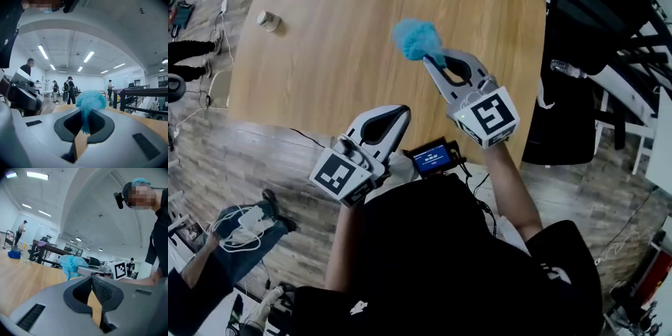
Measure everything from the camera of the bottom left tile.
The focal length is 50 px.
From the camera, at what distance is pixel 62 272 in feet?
2.153

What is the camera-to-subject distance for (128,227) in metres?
2.009

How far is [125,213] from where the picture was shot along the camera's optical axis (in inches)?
56.26

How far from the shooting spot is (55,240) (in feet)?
15.033

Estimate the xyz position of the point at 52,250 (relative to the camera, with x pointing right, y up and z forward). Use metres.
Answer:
(-0.499, 0.022, 0.734)

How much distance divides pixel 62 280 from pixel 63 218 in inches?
91.38

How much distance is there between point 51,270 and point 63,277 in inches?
6.77

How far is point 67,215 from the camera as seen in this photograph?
1.636 meters

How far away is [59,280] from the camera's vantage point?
481 mm

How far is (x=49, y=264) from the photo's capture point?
2.046 m

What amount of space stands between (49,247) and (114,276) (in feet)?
2.800

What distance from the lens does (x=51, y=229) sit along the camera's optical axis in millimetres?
4458

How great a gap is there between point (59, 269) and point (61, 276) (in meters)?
0.155

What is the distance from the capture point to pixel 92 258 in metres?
0.904

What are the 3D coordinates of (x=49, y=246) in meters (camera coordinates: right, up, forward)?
(-0.535, 0.075, 0.687)

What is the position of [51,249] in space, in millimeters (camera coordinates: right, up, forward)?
(-503, 42, 721)
